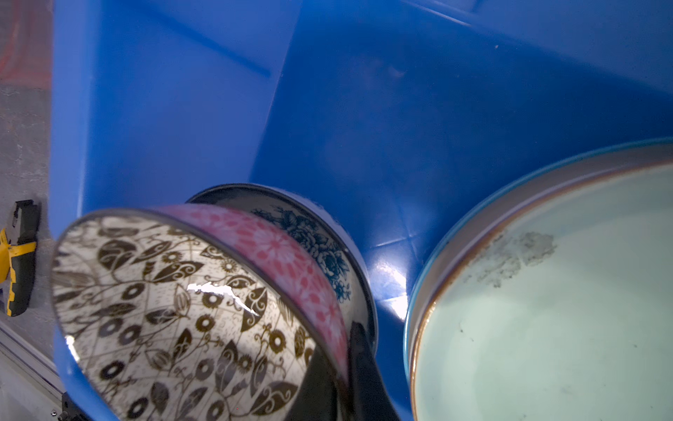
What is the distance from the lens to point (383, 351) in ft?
0.541

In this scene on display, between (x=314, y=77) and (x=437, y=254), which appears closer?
(x=437, y=254)

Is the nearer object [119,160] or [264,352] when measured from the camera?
[119,160]

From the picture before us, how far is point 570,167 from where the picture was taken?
0.316 ft

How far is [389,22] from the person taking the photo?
0.421 feet

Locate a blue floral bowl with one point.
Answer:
[320,247]

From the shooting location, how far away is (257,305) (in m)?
0.134

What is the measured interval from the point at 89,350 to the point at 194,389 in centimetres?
4.9

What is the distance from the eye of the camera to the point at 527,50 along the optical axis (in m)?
0.112

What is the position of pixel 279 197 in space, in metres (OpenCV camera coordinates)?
(-0.025, -0.002, 0.098)

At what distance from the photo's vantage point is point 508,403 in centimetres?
11.7

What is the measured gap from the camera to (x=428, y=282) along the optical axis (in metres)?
0.116

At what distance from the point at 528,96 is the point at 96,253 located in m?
0.198

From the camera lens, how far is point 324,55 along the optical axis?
0.464 feet

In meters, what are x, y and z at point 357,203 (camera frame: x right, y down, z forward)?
(0.011, 0.000, 0.152)

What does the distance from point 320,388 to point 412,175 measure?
0.357 ft

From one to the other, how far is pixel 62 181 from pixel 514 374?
0.684ft

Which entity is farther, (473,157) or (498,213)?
(473,157)
